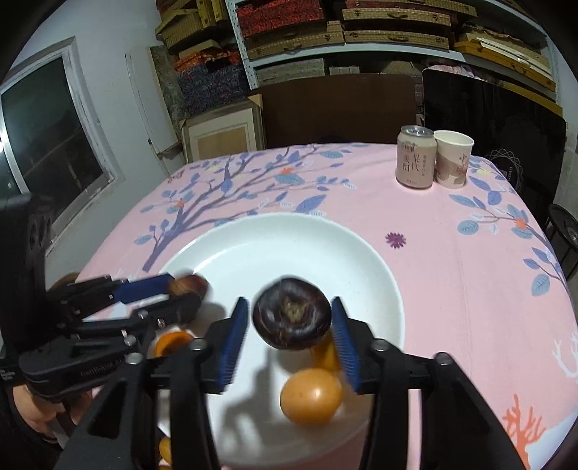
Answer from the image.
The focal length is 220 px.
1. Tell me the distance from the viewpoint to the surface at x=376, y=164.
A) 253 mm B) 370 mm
B
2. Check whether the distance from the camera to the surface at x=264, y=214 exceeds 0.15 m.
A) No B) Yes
B
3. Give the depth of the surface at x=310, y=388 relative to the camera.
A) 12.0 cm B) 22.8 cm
A
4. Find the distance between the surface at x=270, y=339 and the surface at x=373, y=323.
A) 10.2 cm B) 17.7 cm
A
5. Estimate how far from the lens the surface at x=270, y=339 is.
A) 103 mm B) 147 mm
A
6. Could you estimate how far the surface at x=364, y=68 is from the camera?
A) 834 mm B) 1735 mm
A
